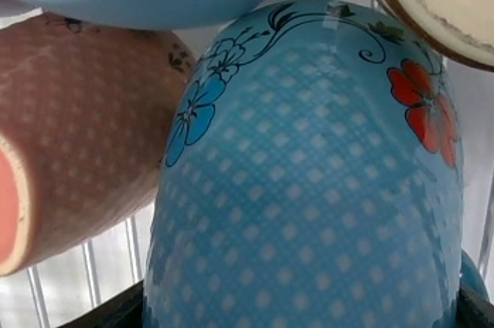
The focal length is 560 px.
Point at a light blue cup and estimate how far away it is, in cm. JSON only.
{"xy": [305, 272], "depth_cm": 9.8}
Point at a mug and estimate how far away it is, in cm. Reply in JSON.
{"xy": [21, 143], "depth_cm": 12.0}
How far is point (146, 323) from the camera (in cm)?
11.0
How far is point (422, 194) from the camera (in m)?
0.114
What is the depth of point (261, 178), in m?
0.107
